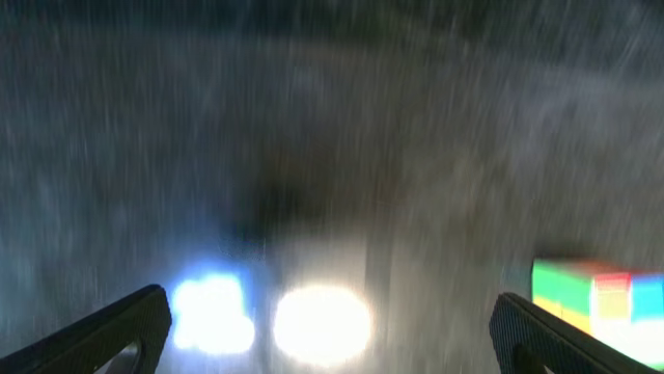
Query: sideways and vertical correction to aim the gripper at the colour cube? Round it. Spell it out.
Result: right by sixteen centimetres, then down by eight centimetres
Query: Is the colour cube beyond where the jaws end up after a 11 centimetres advance along their pointing direction? True or false?
Result: false
